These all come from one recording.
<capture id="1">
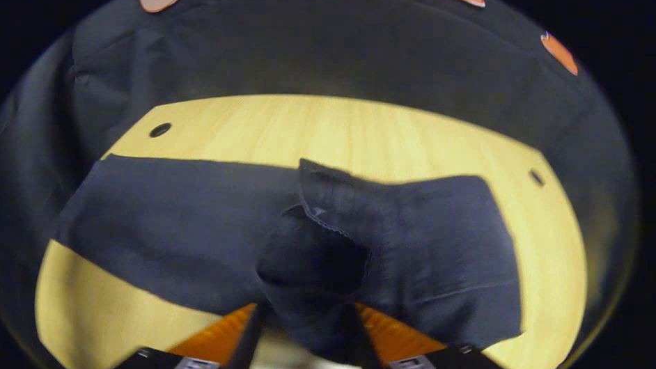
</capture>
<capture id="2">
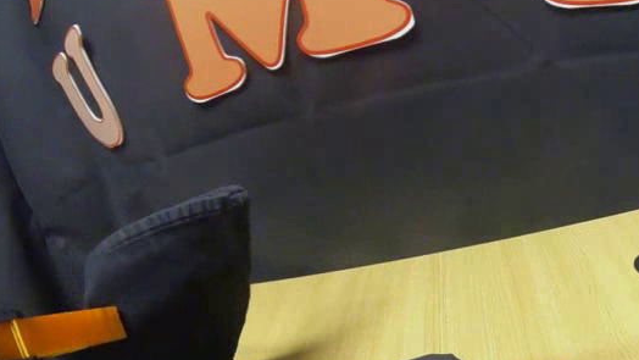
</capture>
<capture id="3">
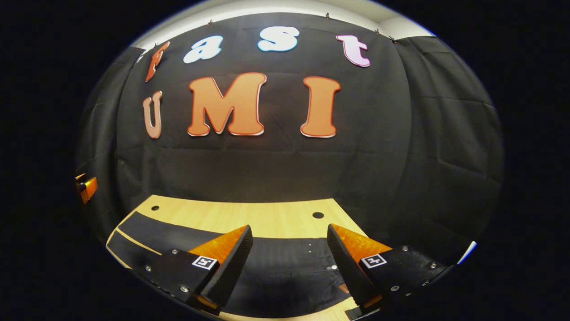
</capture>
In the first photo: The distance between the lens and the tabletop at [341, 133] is 0.372 meters.
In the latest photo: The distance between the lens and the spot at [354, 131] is 0.621 meters.
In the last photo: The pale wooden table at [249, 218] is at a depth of 0.584 meters.
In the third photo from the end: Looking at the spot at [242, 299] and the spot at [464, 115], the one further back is the spot at [464, 115].
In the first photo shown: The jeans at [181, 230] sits 0.191 meters from the camera.
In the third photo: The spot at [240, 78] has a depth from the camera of 0.493 meters.
